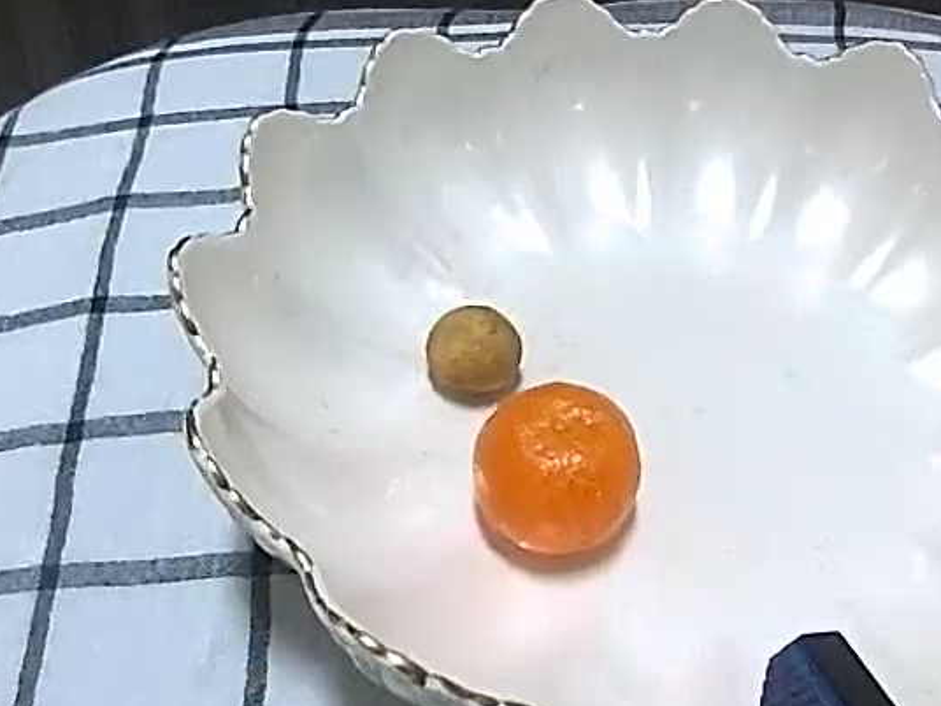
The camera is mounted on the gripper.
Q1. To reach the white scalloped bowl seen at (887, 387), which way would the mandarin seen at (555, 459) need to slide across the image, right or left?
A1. Right

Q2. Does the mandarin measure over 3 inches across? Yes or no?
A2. No

